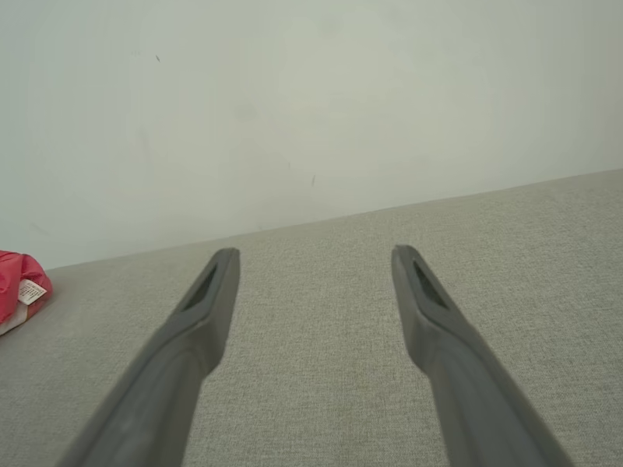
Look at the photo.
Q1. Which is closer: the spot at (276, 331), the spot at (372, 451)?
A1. the spot at (372, 451)

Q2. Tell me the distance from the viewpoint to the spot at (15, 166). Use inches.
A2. 29.6 inches

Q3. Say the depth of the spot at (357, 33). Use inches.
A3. 22.0 inches

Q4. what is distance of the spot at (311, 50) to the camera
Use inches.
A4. 22.8 inches

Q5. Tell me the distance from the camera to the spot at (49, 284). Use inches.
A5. 19.2 inches

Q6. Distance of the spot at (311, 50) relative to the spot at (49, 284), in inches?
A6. 18.9 inches

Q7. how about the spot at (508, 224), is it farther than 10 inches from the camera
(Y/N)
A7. Y

